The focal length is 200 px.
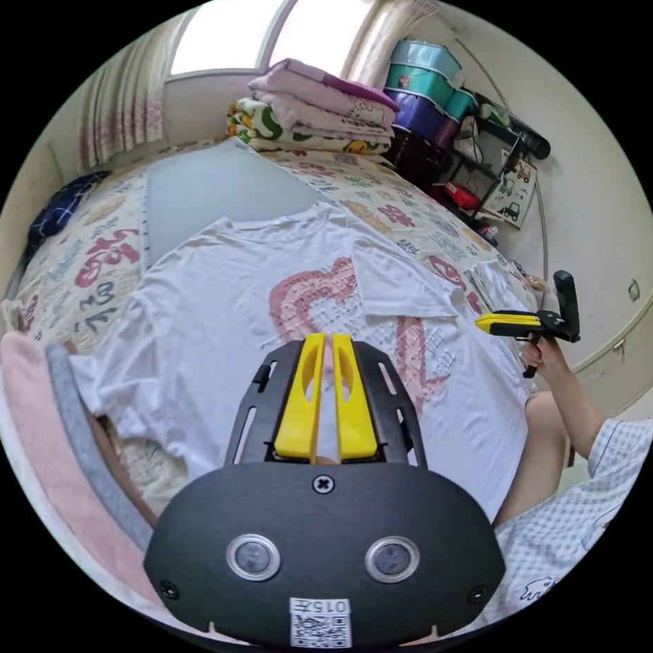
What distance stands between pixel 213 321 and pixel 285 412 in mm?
206

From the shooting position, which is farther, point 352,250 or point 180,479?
point 352,250

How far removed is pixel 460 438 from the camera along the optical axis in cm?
22.4

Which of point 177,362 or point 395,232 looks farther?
point 395,232

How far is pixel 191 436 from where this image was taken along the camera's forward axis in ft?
0.534

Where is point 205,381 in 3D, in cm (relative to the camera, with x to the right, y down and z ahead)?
(-13.7, 6.2, 19.1)

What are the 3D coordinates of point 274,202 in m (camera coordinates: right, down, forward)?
(-0.126, -0.301, 0.413)

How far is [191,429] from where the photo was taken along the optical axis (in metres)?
0.165

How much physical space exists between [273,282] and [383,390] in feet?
0.807

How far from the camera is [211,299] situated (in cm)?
24.2

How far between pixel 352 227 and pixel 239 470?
1.536ft

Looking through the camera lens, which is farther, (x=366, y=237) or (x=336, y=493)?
(x=366, y=237)

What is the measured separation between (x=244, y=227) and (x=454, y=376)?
467 mm

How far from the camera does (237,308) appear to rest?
0.246 meters

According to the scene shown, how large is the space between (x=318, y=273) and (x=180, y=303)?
0.216 metres

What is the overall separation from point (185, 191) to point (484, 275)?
89.9 cm

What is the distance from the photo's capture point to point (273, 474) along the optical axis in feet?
0.152

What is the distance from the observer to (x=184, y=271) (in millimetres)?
254

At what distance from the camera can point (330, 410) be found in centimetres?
21.2

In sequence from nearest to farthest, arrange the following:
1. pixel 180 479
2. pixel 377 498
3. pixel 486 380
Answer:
pixel 377 498 → pixel 180 479 → pixel 486 380

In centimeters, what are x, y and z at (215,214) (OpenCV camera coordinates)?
(-24.2, -24.6, 34.6)

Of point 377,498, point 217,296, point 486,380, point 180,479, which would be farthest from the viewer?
point 486,380

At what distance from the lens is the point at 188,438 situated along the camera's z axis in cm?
16.1
